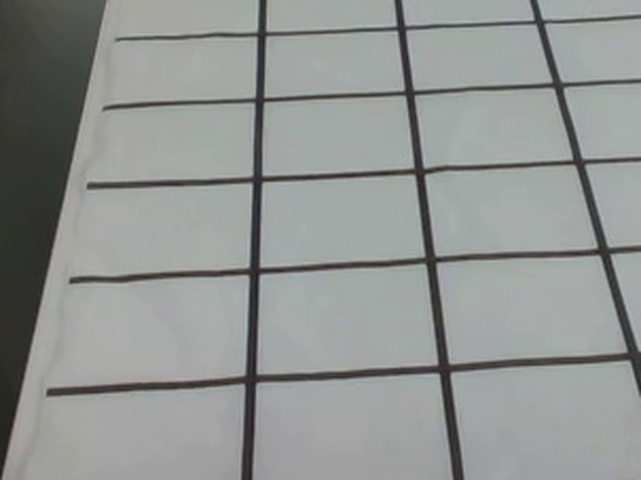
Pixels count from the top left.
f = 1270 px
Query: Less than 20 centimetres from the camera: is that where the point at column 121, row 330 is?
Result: no
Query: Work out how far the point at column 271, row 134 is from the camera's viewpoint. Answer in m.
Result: 0.440 metres
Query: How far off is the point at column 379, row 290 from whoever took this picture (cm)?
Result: 37.8 centimetres
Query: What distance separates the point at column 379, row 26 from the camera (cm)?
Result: 48.8 centimetres
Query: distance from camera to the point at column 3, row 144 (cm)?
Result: 70.1 centimetres
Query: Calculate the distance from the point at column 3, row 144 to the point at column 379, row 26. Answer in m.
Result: 0.288 metres
